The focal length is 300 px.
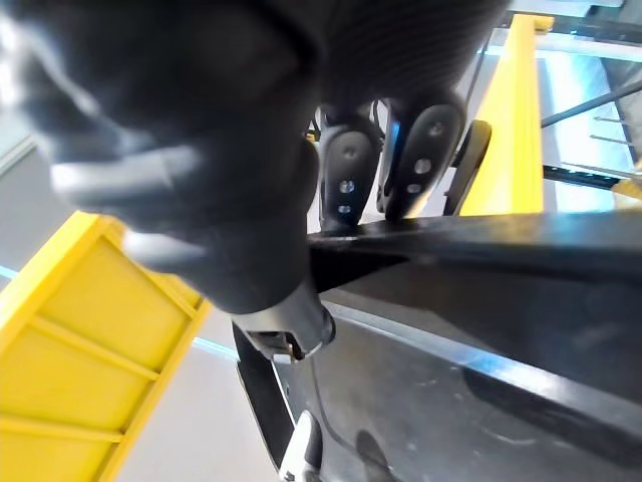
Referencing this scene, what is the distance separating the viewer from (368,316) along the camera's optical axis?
105 mm

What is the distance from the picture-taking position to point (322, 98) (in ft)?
0.218

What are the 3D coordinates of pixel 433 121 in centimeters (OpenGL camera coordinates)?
(3.6, 3.9, -8.9)

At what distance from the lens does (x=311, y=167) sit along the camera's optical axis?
0.069m

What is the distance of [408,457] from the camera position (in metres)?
0.128

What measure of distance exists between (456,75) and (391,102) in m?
0.017

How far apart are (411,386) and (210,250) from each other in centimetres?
8.8

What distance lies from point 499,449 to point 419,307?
0.055m

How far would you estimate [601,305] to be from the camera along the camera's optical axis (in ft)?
0.198

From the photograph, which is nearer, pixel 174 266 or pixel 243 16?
pixel 243 16

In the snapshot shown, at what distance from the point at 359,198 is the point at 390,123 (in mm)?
28

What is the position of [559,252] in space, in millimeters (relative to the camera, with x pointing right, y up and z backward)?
(49, 0, -60)

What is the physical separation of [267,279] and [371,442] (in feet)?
0.373

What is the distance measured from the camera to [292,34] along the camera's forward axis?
0.047 m

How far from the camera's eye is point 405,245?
8.3 cm

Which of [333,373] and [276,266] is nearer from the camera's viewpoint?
[276,266]

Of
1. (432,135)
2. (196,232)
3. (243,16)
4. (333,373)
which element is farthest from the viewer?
(333,373)

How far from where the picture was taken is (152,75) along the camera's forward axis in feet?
0.144

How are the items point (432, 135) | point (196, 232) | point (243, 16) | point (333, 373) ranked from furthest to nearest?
point (333, 373) > point (432, 135) > point (196, 232) > point (243, 16)

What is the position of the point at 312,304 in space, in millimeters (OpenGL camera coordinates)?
(0, -16, -93)

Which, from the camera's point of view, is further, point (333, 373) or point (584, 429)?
point (333, 373)

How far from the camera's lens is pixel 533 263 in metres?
0.064
